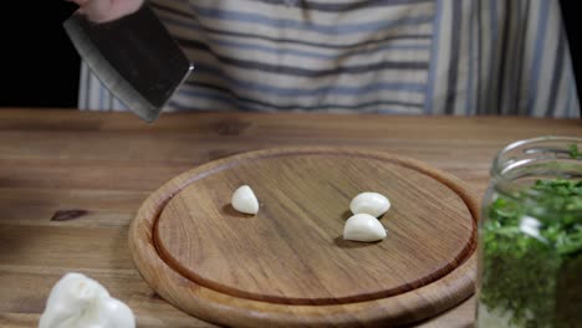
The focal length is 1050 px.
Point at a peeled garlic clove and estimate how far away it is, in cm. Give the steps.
Position in the image: (363, 229)
Edges: (343, 226), (384, 230)
Span in the image = √((384 - 343)² + (230 - 226)²) = 41 px
Physical span ≈ 2.7 cm
Depth = focal length · physical span / span in the image = 1050 · 2.7 / 41 = 69.1 cm
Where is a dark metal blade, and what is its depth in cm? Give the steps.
Position in the image: (132, 59)
Edges: (72, 15), (174, 91)
Span in the image = √((174 - 72)² + (91 - 15)²) = 127 px
Physical span ≈ 9.7 cm
Depth = focal length · physical span / span in the image = 1050 · 9.7 / 127 = 80.2 cm
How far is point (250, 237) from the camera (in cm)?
69.5
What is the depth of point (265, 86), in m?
1.028
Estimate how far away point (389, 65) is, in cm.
101.6
